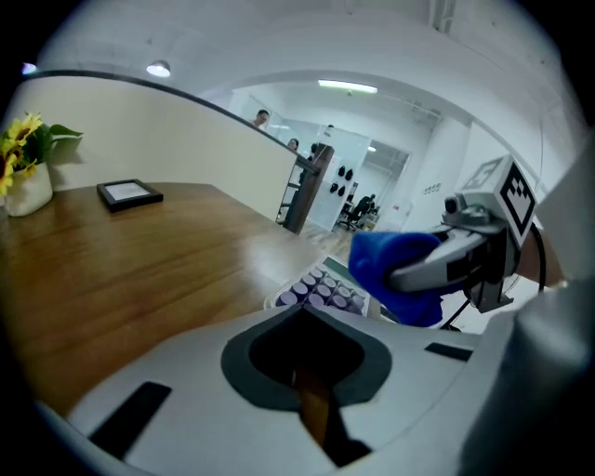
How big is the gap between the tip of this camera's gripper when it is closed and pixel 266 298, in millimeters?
47

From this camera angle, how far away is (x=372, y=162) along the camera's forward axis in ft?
11.564

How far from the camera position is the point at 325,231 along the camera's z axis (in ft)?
11.038

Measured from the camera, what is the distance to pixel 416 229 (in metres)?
1.402

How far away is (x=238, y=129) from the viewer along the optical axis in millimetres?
429

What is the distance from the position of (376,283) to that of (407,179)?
10.798 feet

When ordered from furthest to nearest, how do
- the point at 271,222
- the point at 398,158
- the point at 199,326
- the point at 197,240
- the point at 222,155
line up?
the point at 398,158
the point at 222,155
the point at 271,222
the point at 197,240
the point at 199,326

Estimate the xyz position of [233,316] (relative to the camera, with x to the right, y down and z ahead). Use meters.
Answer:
(-0.059, 0.072, 0.110)

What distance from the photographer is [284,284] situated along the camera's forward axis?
0.174 metres

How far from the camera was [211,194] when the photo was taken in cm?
36.4

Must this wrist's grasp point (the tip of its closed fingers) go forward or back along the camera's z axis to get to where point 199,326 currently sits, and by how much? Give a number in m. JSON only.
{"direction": "back", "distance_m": 0.022}

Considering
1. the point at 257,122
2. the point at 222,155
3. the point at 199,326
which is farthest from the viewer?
the point at 257,122

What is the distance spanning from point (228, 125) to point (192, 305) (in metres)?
0.560

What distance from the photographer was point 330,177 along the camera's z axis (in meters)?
3.116

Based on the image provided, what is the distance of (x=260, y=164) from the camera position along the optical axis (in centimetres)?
61.7

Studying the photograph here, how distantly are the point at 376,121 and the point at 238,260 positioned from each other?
3745mm

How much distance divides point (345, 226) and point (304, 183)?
3.861m

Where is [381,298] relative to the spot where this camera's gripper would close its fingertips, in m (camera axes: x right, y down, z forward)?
(0.072, 0.007, 0.009)

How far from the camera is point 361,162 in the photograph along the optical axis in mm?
2744

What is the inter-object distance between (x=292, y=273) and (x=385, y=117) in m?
3.782

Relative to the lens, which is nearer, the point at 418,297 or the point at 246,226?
the point at 418,297

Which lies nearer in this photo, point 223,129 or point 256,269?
point 256,269

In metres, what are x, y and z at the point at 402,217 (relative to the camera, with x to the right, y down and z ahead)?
(1.615, -0.315, 1.915)

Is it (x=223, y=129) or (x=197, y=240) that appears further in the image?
(x=223, y=129)

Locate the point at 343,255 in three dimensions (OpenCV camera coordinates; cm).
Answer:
(79.1, 32.7, 244.3)

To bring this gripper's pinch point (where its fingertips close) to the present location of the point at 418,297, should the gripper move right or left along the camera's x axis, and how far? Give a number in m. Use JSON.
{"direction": "right", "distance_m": 0.106}

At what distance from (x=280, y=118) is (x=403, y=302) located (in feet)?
15.162
